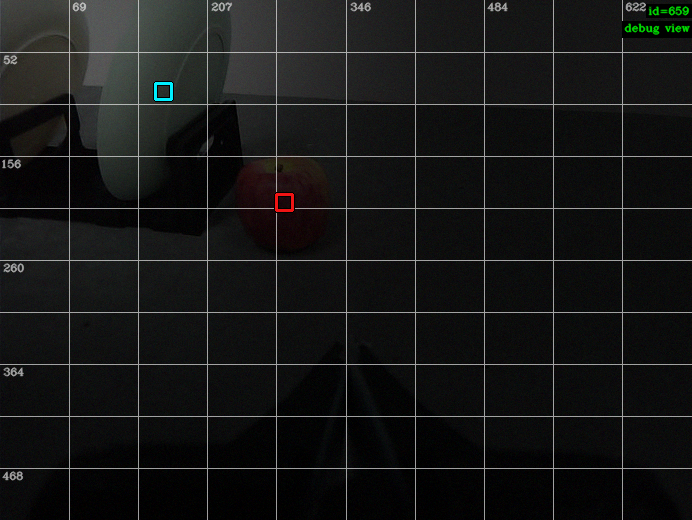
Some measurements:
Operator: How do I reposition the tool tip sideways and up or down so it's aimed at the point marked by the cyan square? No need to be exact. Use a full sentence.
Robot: Aligning the claw with the point marked by the cyan square in the gripper's frame takes 13 cm to the left and 6 cm up.
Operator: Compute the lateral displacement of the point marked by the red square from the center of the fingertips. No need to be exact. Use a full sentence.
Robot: To line the gripper up with the point marked by the red square, it needs to move 5 cm to the left.
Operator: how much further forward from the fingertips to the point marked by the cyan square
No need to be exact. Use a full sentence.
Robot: The forward offset of the point marked by the cyan square from the gripper's fingertips along the approach axis is 24 cm.
